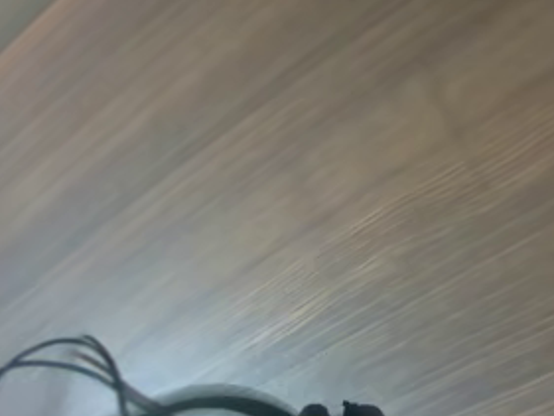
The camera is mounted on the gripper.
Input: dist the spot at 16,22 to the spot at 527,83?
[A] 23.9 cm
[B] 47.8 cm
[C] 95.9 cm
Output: B
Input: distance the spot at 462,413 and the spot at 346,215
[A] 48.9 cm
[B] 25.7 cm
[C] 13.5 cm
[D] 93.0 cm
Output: C
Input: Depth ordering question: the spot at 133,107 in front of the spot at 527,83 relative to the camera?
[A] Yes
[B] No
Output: B
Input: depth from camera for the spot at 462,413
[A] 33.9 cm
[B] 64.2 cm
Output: A
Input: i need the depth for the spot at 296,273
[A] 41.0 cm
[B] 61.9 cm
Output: A
